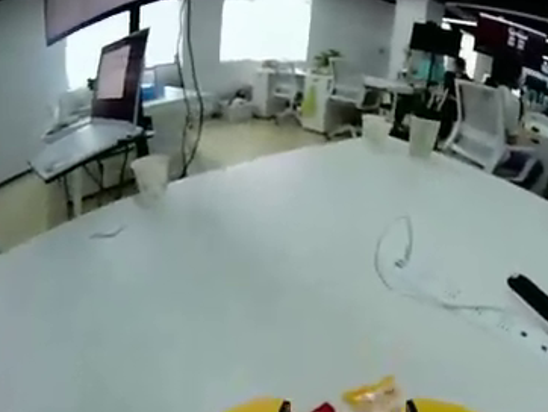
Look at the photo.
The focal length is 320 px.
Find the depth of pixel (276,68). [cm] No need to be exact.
439
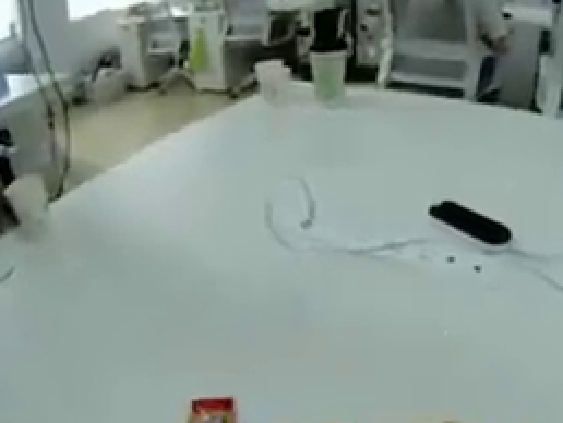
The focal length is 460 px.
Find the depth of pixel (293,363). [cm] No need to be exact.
40
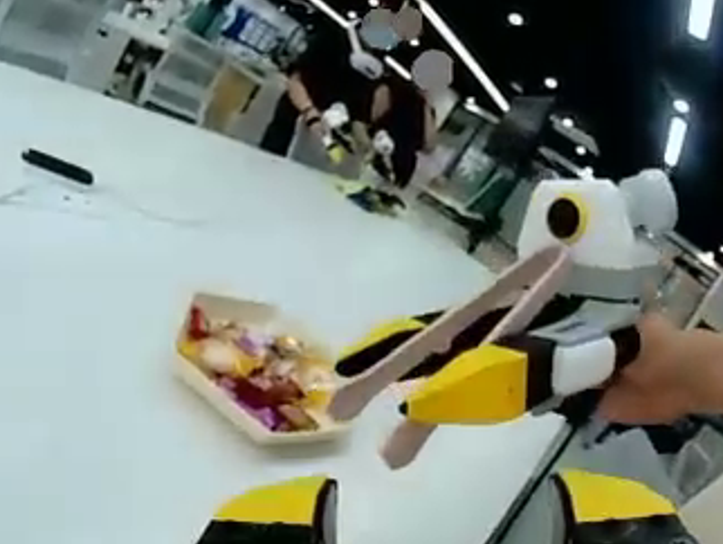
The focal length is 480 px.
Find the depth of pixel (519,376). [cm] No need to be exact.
19
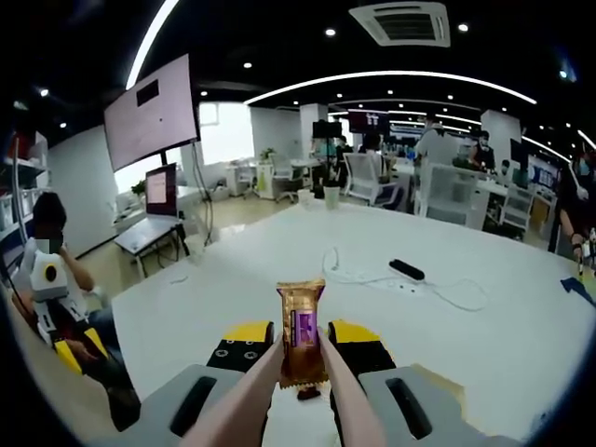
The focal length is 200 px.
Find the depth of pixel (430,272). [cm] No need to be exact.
48
